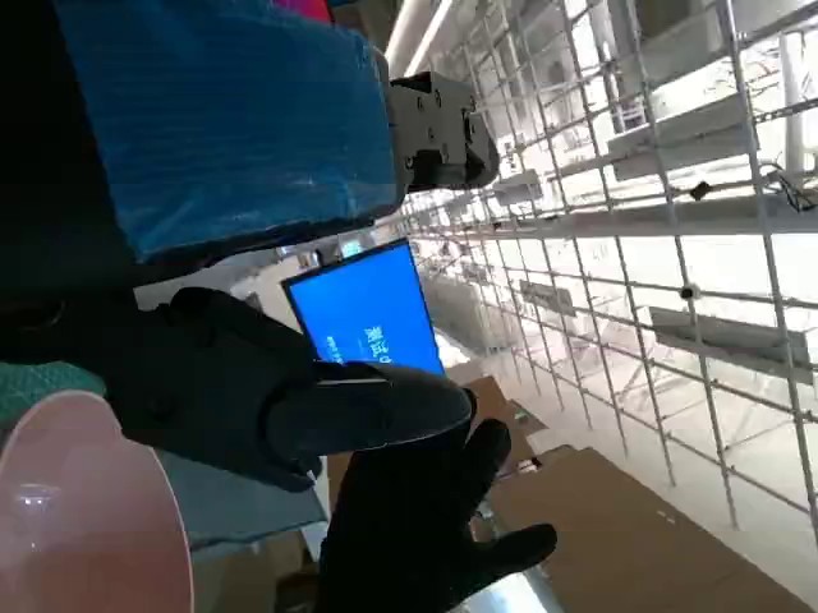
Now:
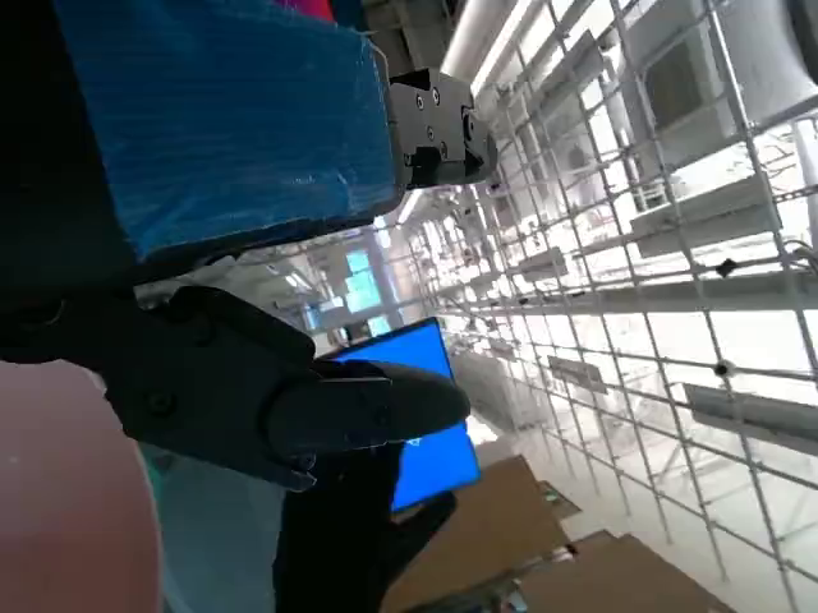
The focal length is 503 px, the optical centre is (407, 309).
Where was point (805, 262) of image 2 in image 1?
[778, 185]
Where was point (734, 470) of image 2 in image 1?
[690, 388]
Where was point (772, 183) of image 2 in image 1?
[753, 103]
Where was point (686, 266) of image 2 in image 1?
[661, 189]
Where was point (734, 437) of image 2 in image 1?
[693, 357]
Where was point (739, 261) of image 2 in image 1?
[713, 184]
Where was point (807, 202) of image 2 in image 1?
[785, 123]
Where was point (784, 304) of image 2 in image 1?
[753, 228]
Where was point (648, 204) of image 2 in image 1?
[626, 125]
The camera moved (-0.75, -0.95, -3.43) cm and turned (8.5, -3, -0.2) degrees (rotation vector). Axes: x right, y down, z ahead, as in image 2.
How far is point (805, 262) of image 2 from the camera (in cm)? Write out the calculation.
Match in image 1: (778, 185)
Lens distortion: small
Without the rotation = (778, 185) rotated by (-8.5, 3, 0.2) degrees = (810, 260)
Parallax in x = 810 - 805 = 5 px, too small to triangulate
Estimated depth ≈ 240.3 cm
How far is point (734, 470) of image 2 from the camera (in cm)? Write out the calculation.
Match in image 1: (690, 388)
Lens distortion: small
Without the rotation = (690, 388) rotated by (-8.5, 3, 0.2) degrees = (737, 472)
Parallax in x = 737 - 734 = 3 px, too small to triangulate
Estimated depth ≈ 329.4 cm
